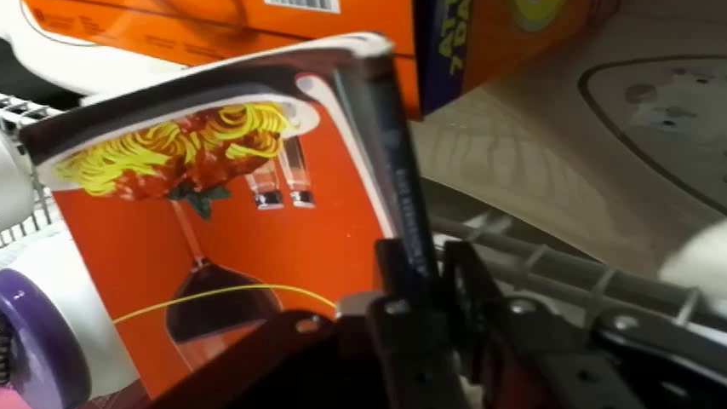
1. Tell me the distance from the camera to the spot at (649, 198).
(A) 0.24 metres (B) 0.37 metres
(B) 0.37 metres
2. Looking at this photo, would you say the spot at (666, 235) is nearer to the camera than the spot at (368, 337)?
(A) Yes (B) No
(B) No
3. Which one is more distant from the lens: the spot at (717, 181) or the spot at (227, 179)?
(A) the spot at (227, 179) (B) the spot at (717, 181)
(B) the spot at (717, 181)
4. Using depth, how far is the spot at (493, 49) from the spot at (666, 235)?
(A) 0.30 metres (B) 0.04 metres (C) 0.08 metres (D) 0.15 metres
(D) 0.15 metres
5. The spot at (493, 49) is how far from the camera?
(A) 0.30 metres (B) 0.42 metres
(A) 0.30 metres
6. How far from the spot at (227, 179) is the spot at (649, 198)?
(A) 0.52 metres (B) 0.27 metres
(B) 0.27 metres
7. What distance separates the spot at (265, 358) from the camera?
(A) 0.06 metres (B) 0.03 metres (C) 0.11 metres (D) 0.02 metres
(C) 0.11 metres
